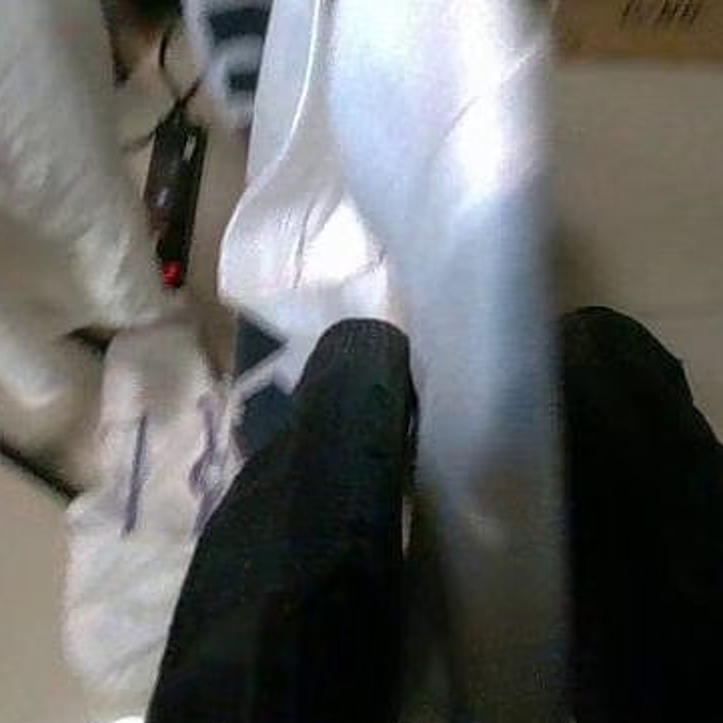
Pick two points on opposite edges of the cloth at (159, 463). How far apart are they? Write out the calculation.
True size ≈ 35.7 cm
Edges: (103, 693), (193, 327)
Size in the image = √((193 - 103)² + (693 - 327)²) = 377 px
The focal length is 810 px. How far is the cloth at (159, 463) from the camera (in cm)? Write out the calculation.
Depth = focal length · true size / size in the image = 810 · 35.7 / 377 = 76.7 cm
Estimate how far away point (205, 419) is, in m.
0.83
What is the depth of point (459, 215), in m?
0.07
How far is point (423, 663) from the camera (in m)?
0.07
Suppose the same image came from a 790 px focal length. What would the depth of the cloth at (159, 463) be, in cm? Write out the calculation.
Depth = focal length · true size / size in the image = 790 · 35.7 / 377 = 74.8 cm
